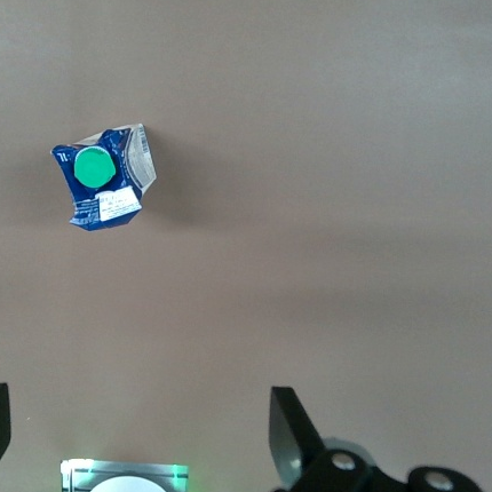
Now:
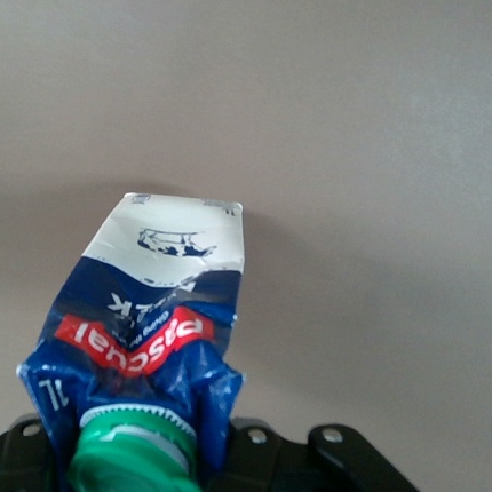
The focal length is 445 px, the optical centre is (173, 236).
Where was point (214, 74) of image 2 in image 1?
[95, 43]
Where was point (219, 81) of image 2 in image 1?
[99, 46]
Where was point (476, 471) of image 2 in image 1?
[347, 251]
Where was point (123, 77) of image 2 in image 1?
[45, 59]
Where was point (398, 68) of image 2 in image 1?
[196, 7]
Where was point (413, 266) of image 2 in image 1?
[251, 122]
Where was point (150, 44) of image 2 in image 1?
[54, 36]
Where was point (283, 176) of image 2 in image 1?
[154, 90]
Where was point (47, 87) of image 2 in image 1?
[5, 78]
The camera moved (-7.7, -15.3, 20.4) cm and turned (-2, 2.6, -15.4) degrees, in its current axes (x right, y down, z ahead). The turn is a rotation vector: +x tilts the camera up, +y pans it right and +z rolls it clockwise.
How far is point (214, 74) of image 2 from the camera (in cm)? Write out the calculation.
In image 1: (95, 43)
Lens distortion: small
Corrected for the turn = (95, 43) rotated by (2, -2.6, 15.4) degrees = (130, 6)
Parallax in x = 130 - 214 = -84 px
Pixels from centre = 130 - 173 = -43 px
Depth = (focal length · move right - pixels from centre · move ahead) / parallax = (445 · (-7.7) - (-43) · 20.4) / (-84) = (-3426.5 - (-877.2)) / (-84) = -2549.3 / (-84) = 30.3 cm
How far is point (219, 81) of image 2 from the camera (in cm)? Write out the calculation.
In image 1: (99, 46)
Lens distortion: small
Corrected for the turn = (99, 46) rotated by (2, -2.6, 15.4) degrees = (134, 10)
Parallax in x = 134 - 219 = -85 px
Pixels from centre = 134 - 173 = -39 px
Depth = (focal length · move right - pixels from centre · move ahead) / parallax = (445 · (-7.7) - (-39) · 20.4) / (-85) = (-3426.5 - (-795.6)) / (-85) = -2630.9 / (-85) = 31.0 cm
